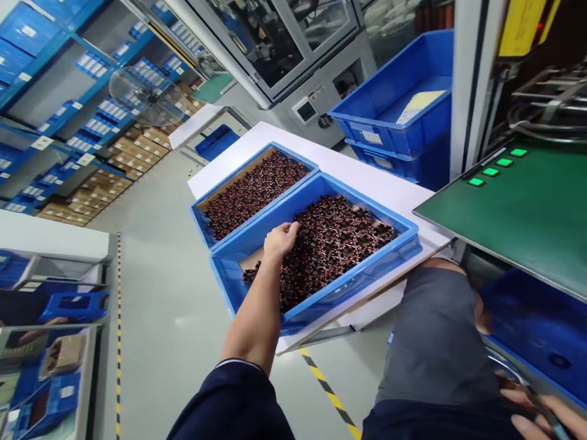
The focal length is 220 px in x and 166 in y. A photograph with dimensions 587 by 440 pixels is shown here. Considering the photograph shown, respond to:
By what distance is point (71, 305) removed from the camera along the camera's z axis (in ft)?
9.585

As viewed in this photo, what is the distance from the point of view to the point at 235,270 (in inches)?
26.92

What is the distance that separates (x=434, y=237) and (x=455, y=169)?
10.57 inches

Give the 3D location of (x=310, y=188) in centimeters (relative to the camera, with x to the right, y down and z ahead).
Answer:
(5.2, -11.7, 63.3)

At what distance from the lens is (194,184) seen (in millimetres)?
1427

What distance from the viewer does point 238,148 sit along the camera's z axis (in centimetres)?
142.1

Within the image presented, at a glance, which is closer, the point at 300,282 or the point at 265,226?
the point at 300,282

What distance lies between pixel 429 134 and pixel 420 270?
53.2cm

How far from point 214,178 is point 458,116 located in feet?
4.150

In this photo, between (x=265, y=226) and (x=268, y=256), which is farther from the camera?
(x=265, y=226)

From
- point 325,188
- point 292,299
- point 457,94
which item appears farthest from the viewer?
point 325,188

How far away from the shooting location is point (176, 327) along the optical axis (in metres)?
1.876

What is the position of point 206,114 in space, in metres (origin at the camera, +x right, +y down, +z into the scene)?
(-0.707, -1.147, 1.936)

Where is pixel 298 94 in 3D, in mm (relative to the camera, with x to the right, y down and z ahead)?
(35, -968, 1341)

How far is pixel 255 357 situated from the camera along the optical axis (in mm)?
354

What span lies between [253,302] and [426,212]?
1.448ft

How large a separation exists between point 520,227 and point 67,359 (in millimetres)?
3761

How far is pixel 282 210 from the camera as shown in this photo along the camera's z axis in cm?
64.8

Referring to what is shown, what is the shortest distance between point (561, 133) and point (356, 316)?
1074mm

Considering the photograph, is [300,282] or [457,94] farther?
[300,282]

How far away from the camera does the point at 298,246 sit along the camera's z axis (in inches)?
24.04

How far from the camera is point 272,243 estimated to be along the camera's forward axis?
21.23 inches

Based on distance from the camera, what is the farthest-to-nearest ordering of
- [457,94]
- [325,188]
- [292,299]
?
[325,188]
[292,299]
[457,94]
